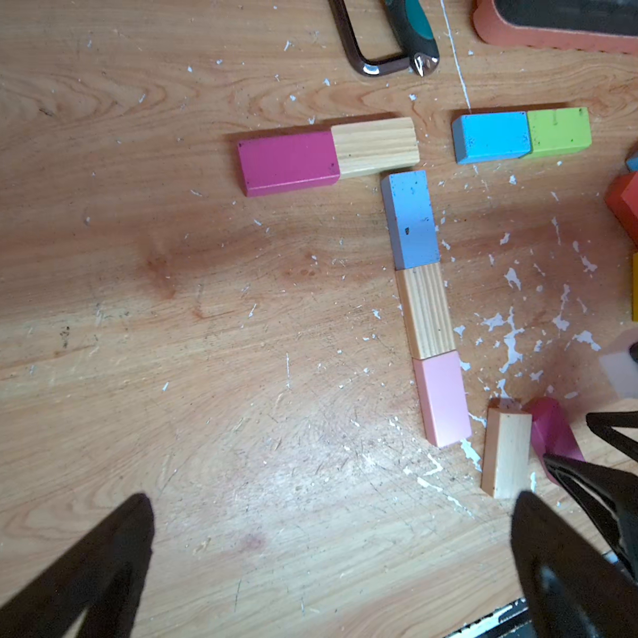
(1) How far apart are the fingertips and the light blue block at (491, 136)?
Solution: 0.265 m
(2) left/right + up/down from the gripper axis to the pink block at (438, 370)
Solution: Right: 0.074 m, then down: 0.061 m
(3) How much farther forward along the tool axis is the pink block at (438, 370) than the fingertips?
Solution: 0.142 m
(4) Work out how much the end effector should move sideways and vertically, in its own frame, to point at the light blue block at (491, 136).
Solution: Right: 0.117 m, then up: 0.075 m
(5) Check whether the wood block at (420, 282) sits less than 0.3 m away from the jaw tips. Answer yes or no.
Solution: Yes
